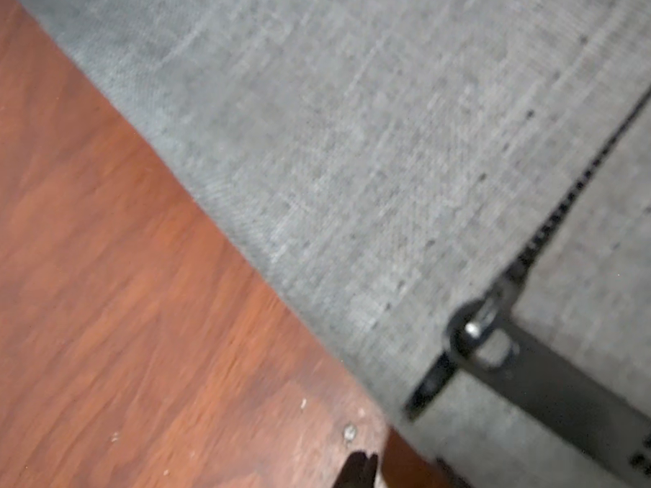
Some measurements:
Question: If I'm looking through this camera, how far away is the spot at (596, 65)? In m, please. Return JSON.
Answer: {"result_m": 0.065}

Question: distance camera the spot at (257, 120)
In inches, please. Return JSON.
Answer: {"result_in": 4.0}

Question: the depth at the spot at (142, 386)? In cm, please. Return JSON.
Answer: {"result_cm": 13.5}

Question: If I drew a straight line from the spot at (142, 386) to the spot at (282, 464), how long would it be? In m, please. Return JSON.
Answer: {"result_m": 0.041}

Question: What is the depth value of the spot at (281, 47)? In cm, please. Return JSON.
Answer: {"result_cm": 9.4}

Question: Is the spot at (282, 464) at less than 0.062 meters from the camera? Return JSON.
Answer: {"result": false}

